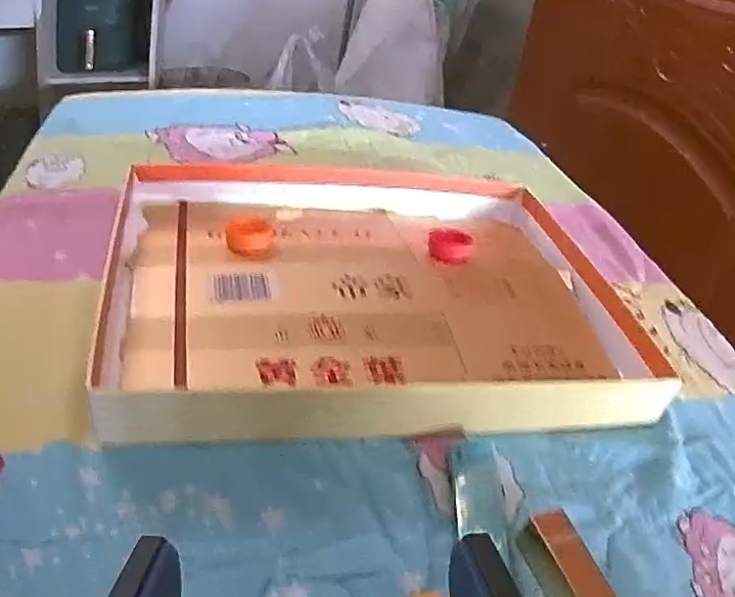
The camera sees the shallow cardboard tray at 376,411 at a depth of 27.2 cm.
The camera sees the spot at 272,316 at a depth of 34.0 cm.
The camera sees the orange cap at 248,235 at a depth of 38.7 cm.
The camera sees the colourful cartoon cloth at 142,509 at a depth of 22.6 cm.
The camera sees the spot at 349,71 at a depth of 166.2 cm.
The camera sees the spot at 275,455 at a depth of 26.4 cm.
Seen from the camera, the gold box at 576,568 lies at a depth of 22.2 cm.
